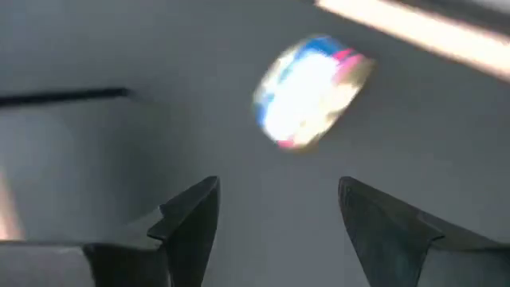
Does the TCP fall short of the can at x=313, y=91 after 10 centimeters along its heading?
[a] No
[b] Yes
a
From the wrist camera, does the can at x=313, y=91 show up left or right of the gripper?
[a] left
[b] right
b
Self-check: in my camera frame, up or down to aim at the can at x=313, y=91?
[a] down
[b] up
b
